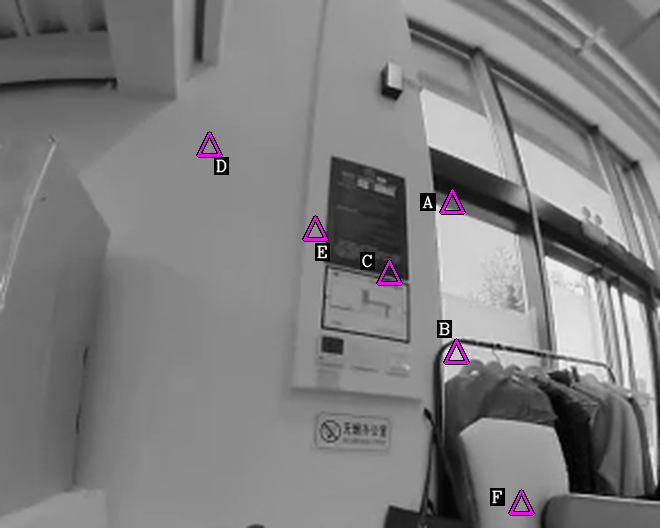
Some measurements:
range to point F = 123 millimeters
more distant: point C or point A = point A
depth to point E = 1152 millimeters
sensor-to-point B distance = 1112 millimeters
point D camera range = 1229 millimeters
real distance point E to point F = 1064 millimeters
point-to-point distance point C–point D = 781 millimeters
